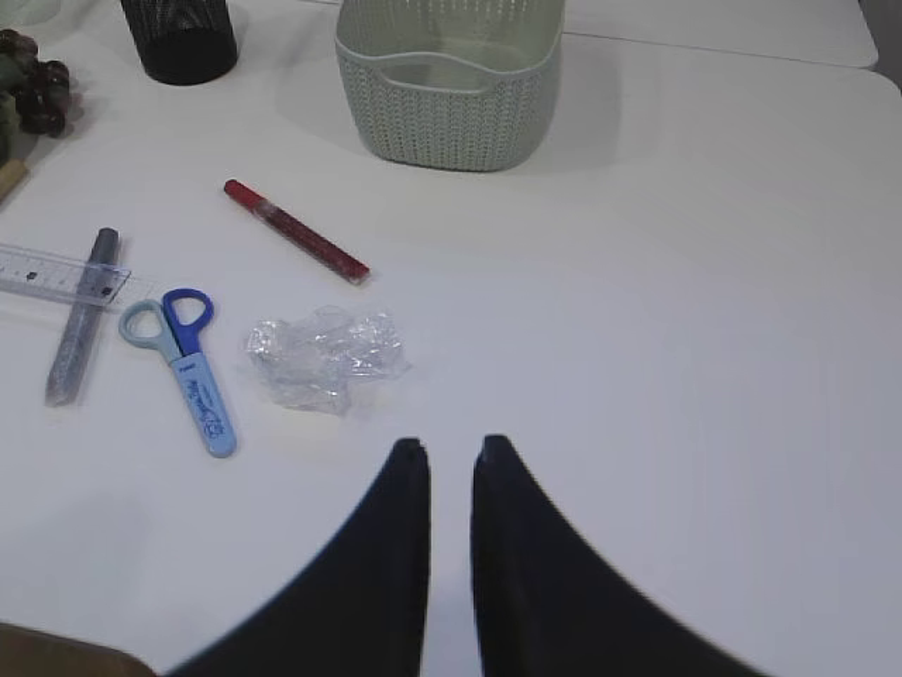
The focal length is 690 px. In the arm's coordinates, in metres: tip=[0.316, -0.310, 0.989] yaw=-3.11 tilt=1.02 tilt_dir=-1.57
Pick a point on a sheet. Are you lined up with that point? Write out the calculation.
Sheet: at (326, 356)
Spot straight below the gripper: (417, 654)
Error right in the picture ≈ -0.055 m
Error up in the picture ≈ 0.163 m
Picture right, in the arm's axes = (cos(yaw), sin(yaw)) = (cos(-3.11), sin(-3.11)) = (-1.000, -0.032)
Picture up, in the arm's axes = (-sin(yaw), cos(yaw)) = (0.032, -1.000)
Move = error right × picture right + error up × picture up = -0.055 × (-1.000, -0.032) + 0.163 × (0.032, -1.000) = (0.060, -0.161) m
Target = tip + move = (0.316, -0.310) + (0.060, -0.161) = (0.376, -0.471) m
Length of the move = √(0.060² + (-0.161)²) = 0.172 m
Lined up (within 0.02 m)? 0.172 ≥ 0.02, so no
